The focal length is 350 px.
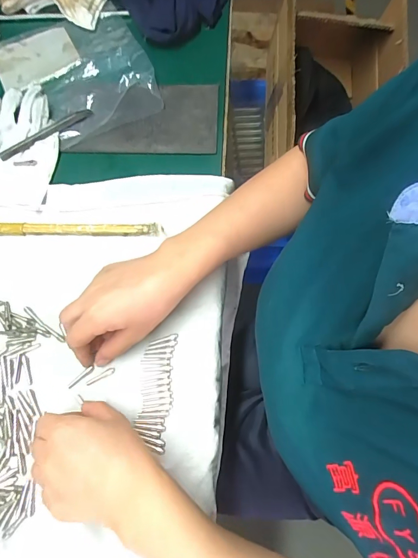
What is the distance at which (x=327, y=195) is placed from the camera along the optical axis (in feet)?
0.842

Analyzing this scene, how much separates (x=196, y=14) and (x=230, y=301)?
41.0 cm

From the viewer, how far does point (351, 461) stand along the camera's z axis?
0.205 meters

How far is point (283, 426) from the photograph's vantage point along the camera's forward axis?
0.247 meters

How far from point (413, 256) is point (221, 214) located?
0.210 meters

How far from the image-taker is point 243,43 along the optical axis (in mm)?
1352

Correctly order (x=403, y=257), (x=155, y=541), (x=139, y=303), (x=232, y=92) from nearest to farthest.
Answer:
1. (x=403, y=257)
2. (x=155, y=541)
3. (x=139, y=303)
4. (x=232, y=92)

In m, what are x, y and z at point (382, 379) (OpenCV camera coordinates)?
(0.099, 0.057, 0.192)

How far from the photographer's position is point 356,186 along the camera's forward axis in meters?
0.233

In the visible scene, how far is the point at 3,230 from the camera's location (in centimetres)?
41.4

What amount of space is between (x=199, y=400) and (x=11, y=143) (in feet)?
1.273

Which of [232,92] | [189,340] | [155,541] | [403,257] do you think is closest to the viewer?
[403,257]

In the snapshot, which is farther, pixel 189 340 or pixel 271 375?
pixel 189 340

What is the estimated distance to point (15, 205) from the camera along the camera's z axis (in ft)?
1.406

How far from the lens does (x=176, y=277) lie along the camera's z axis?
32.7 centimetres

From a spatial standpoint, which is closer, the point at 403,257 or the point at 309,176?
the point at 403,257

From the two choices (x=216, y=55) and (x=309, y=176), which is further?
(x=216, y=55)

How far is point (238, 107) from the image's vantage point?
30.20 inches

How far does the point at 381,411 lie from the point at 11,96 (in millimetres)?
545

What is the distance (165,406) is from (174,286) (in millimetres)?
119

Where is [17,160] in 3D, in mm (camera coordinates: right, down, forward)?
(-234, -145, 450)

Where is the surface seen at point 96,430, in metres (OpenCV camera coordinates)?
(-0.087, 0.118, 0.281)

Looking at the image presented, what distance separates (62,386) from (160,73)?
411 mm
